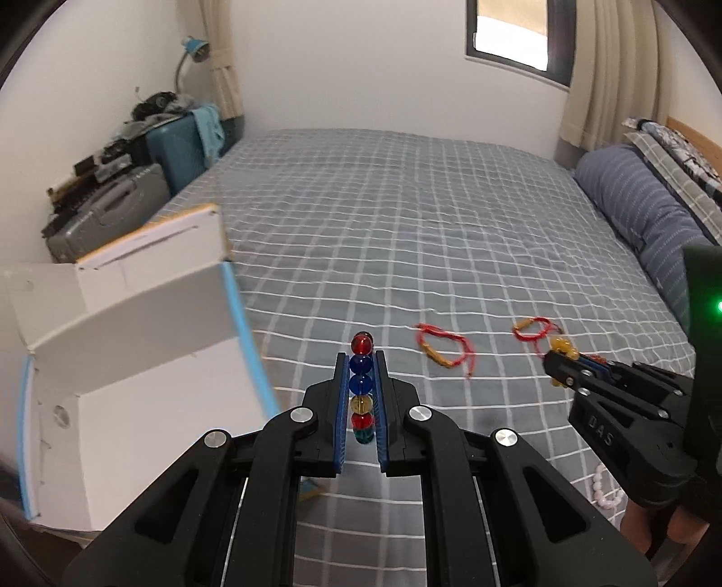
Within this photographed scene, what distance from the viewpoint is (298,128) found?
1.013 metres

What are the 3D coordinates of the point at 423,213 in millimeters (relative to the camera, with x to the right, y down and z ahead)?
(149, -192, 610)

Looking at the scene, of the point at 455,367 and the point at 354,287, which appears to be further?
the point at 354,287

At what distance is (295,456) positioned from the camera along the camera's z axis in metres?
0.062

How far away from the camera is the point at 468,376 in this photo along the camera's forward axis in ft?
0.988

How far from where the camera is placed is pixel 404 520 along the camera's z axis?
0.191m

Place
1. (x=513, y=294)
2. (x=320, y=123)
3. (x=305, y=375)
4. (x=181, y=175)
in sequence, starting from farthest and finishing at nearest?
(x=320, y=123), (x=181, y=175), (x=513, y=294), (x=305, y=375)

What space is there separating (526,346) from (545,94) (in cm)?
114.2

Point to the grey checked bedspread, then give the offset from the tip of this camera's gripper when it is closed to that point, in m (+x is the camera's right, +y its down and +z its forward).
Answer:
[406,226], offset (0.100, -0.183, 0.435)

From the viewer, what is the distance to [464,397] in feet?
0.932

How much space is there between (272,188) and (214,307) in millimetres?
532

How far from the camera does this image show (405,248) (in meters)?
0.500

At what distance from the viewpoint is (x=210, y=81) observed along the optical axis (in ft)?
2.501

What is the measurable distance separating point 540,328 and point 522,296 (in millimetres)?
72

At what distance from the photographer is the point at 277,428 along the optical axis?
0.067 m

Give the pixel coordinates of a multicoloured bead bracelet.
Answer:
(362, 384)

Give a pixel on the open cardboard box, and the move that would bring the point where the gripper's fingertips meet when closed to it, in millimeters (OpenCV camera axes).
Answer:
(136, 361), offset (-291, 50, 138)

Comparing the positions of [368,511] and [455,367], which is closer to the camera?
[368,511]

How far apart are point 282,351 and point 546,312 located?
0.405 m

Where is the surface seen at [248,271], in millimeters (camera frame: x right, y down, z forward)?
(-189, -44, 448)

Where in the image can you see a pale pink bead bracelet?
[603, 490]
